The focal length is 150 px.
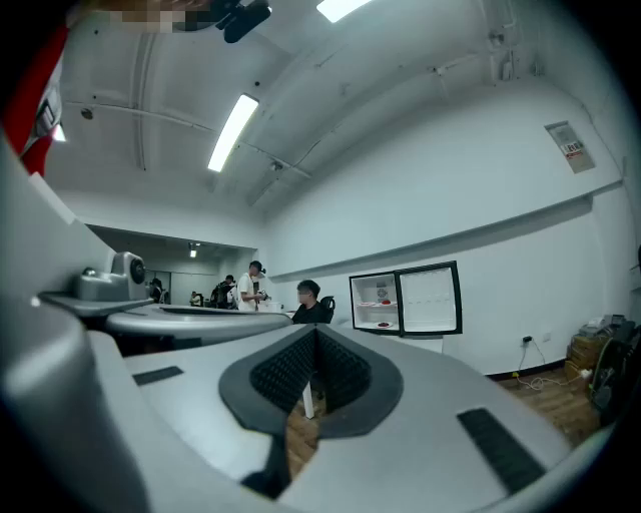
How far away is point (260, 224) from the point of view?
11.714 feet

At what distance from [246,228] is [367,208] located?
2.75 m

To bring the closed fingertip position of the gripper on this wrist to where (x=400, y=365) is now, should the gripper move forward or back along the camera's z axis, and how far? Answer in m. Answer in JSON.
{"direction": "back", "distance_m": 0.052}

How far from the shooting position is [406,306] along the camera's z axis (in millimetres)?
929

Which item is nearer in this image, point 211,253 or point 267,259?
point 267,259

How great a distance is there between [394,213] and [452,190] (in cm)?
62.1

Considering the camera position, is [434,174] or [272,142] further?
[272,142]

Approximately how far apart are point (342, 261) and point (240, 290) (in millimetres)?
1675

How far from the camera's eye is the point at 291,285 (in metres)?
2.85

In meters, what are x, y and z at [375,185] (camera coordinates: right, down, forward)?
(0.673, -0.803, 1.670)

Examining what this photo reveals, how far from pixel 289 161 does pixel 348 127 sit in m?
1.05

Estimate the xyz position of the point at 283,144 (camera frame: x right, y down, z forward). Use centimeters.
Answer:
(-54.4, -167.4, 202.5)

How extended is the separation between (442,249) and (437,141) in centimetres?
116.7

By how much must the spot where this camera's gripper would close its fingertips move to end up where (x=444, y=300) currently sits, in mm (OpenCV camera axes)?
(796, 247, 664)

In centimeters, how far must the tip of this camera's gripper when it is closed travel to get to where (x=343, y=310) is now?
205.0

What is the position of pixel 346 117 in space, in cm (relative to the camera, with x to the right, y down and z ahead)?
(33.4, -166.9, 148.8)

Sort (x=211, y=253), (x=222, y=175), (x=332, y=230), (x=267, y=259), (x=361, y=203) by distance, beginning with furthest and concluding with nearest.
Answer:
(x=211, y=253) > (x=267, y=259) > (x=222, y=175) > (x=332, y=230) > (x=361, y=203)

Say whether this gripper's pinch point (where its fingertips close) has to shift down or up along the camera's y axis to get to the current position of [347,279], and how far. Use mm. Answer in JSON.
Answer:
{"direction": "down", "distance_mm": 304}

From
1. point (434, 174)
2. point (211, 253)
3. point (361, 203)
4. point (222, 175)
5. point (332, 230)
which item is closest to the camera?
point (434, 174)

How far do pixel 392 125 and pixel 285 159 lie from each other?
1.69m

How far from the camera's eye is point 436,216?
118.5cm

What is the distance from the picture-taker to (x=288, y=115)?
156.3cm

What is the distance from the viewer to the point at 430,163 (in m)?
1.22

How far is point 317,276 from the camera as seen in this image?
7.845 feet

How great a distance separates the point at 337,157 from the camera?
2166 mm

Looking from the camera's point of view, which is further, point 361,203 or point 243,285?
point 243,285

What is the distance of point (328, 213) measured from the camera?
216.6 centimetres
